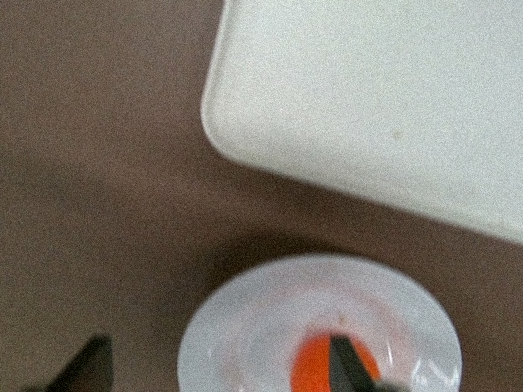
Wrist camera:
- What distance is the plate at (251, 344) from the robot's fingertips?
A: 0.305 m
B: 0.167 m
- B: 0.167 m
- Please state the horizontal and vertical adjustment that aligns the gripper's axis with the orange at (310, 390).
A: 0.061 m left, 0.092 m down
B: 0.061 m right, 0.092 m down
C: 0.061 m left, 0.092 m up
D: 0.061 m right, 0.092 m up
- B: 0.061 m right, 0.092 m down
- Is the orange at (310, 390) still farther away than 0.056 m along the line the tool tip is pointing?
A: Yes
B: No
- A: Yes
